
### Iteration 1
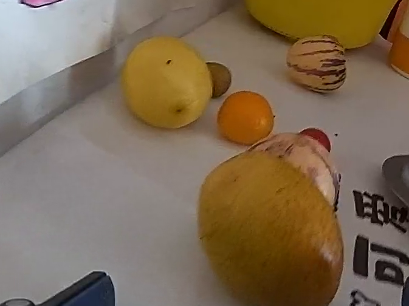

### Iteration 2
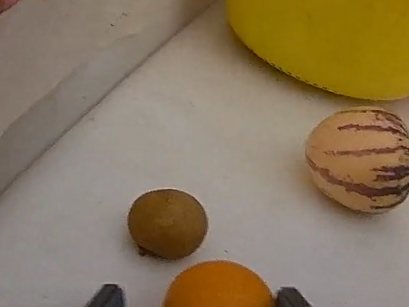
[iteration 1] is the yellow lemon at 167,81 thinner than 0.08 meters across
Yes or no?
Yes
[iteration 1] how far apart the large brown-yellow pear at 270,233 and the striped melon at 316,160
0.064 meters
